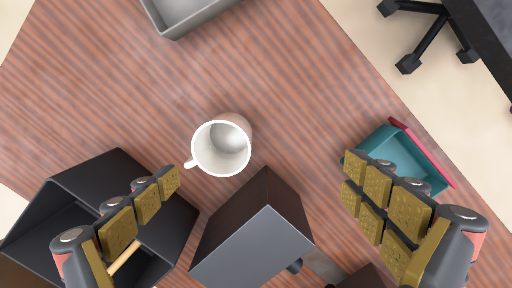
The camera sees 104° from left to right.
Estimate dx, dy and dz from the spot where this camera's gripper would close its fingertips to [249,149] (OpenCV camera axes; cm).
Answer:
(-1.3, -1.7, 13.4)

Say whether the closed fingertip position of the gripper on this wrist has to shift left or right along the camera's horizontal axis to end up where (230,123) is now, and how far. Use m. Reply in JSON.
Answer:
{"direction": "left", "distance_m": 0.040}

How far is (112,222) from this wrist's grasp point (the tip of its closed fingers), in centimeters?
10.1

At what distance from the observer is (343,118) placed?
1.245 feet

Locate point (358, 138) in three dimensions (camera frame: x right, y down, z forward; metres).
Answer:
(0.196, -0.011, 0.390)

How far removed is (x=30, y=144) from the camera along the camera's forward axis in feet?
1.360

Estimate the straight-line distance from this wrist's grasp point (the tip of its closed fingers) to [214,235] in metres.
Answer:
0.233

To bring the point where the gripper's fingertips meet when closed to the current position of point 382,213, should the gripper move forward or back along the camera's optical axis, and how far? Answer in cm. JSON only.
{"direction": "back", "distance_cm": 4.5}

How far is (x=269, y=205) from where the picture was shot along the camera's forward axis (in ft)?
0.915

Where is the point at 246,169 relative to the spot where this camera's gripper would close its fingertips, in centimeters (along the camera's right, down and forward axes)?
(-2.2, 2.7, 24.9)

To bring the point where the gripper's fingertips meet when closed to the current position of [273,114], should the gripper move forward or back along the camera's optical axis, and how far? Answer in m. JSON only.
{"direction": "forward", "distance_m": 0.214}

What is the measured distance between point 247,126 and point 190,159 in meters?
0.115

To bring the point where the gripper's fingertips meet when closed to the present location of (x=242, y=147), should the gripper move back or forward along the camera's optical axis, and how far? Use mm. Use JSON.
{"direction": "forward", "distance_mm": 229}

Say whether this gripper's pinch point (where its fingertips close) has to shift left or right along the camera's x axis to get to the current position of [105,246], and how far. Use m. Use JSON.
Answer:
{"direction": "left", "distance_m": 0.073}

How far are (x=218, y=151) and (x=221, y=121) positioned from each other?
0.116m

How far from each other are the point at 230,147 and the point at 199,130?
4.30 inches

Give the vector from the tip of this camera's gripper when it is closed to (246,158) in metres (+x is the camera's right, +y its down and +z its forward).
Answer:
(-0.018, -0.003, 0.146)

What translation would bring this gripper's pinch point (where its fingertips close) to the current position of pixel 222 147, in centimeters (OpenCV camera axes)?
(-6.8, -1.8, 23.0)

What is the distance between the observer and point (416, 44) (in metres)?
1.016

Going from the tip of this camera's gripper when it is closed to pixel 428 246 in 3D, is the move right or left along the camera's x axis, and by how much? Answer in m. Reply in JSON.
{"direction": "right", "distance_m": 0.051}
